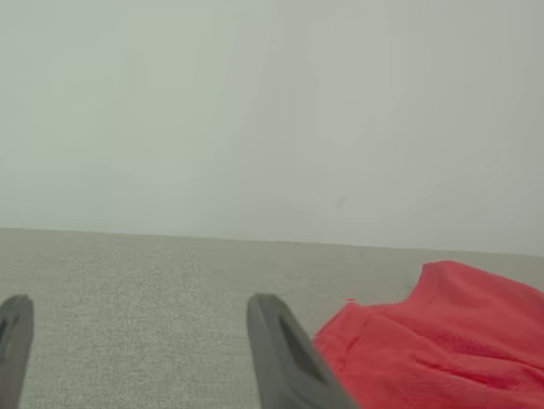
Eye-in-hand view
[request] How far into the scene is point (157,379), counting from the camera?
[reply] I'd estimate 11.1 inches.
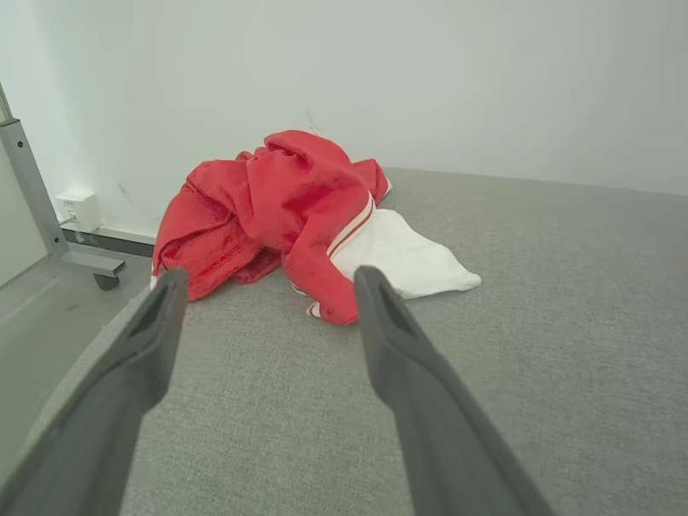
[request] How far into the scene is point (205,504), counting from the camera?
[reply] I'd estimate 8.3 inches.
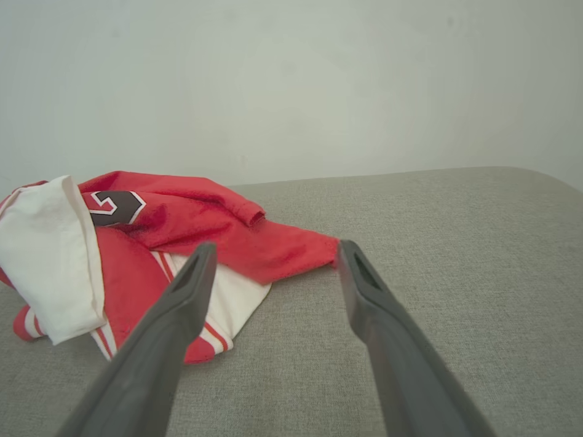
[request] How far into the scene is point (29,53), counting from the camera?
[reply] I'd estimate 22.0 inches.
